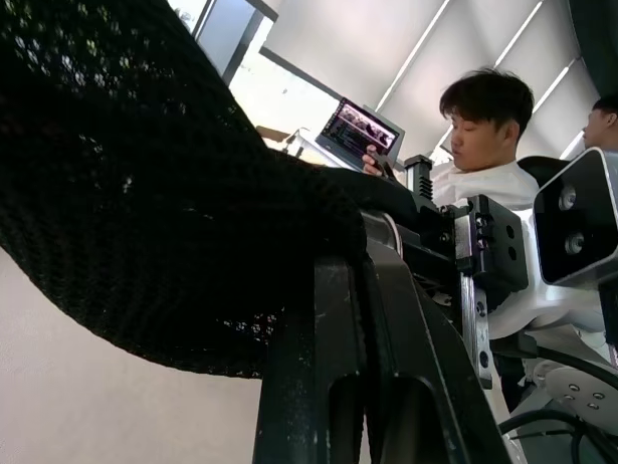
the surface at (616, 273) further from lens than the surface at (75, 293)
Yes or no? Yes
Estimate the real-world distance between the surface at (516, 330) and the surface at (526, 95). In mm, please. Approximately 987 mm
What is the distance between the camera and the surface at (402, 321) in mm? Approximately 63 mm
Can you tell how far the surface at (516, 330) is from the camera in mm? Approximately 169 mm
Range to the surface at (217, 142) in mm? Approximately 69 mm
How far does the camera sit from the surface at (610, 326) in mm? Approximately 135 mm
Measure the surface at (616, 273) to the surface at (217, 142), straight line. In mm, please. Approximately 136 mm
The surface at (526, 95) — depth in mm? Approximately 963 mm
